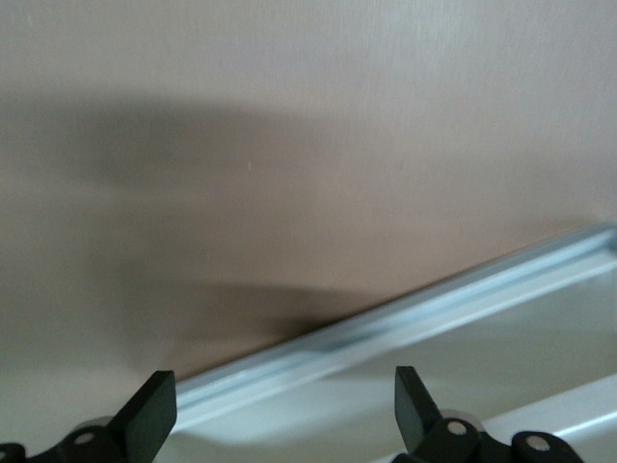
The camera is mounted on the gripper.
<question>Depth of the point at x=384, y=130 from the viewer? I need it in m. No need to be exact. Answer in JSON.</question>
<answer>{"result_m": 0.16}</answer>
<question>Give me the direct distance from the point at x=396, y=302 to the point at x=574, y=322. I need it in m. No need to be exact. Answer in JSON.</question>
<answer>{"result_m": 0.10}</answer>
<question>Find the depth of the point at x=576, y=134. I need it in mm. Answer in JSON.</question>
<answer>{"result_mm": 166}</answer>
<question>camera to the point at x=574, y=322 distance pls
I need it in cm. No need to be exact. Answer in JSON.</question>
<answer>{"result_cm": 20}</answer>
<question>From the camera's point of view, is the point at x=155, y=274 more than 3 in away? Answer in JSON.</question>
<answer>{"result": true}</answer>
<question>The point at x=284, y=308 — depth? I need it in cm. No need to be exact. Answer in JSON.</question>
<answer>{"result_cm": 20}</answer>
